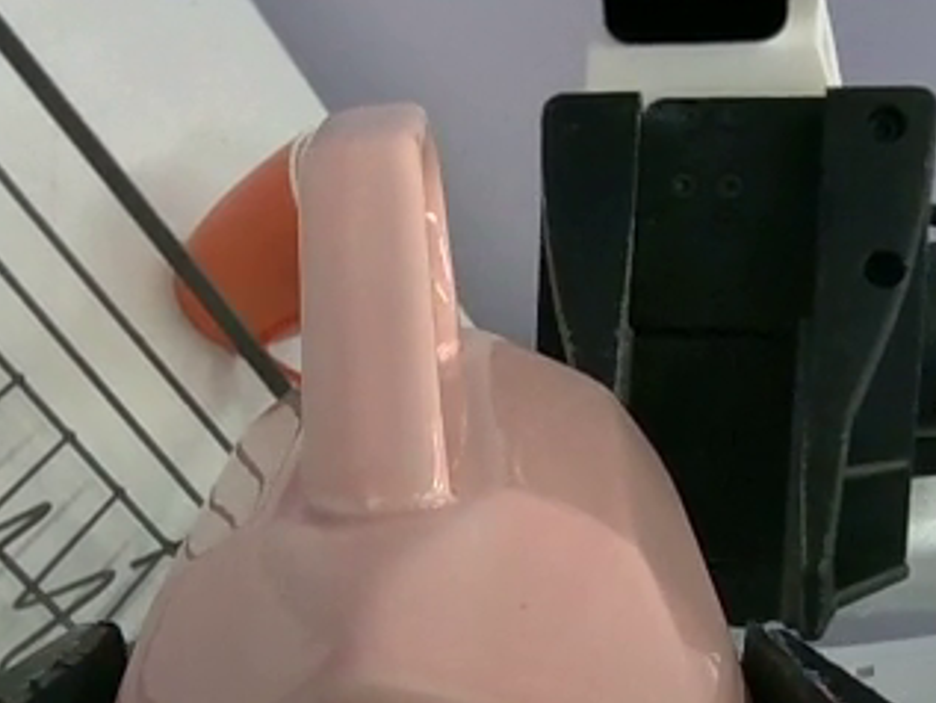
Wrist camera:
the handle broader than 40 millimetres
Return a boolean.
false

